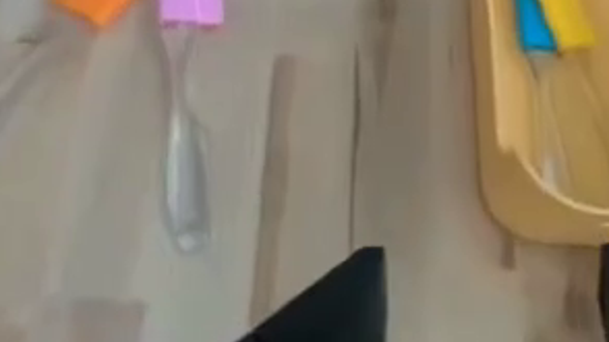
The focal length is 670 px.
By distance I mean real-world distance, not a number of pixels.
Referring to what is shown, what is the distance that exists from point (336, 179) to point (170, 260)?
87mm

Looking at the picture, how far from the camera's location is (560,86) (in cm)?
38.2

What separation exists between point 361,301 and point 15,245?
26.7cm

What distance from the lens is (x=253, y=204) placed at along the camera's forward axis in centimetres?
33.7

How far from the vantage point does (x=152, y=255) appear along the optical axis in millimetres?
322

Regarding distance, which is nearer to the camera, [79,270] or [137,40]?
[79,270]

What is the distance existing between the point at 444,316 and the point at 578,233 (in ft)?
0.251

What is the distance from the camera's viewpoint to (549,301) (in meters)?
0.332

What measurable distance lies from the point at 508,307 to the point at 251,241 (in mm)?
130

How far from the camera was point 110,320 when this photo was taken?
0.310 meters

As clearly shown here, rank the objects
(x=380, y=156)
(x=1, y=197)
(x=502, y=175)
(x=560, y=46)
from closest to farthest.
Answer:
(x=502, y=175)
(x=1, y=197)
(x=380, y=156)
(x=560, y=46)

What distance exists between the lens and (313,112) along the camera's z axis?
14.20 inches

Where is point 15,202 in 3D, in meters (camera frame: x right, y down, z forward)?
(-0.123, 0.014, 0.327)

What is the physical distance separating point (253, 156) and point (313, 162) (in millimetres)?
30

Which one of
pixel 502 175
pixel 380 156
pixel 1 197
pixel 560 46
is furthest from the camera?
pixel 560 46

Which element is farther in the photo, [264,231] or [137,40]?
[137,40]

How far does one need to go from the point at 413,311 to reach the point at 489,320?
0.129ft

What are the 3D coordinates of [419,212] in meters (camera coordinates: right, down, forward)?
(0.059, 0.021, 0.344)

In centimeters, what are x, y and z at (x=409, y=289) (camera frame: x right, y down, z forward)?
(5.1, 5.8, 32.8)

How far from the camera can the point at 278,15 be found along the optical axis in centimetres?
38.2

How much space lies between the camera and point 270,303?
319mm

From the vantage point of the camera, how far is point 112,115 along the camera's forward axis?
34.8 cm
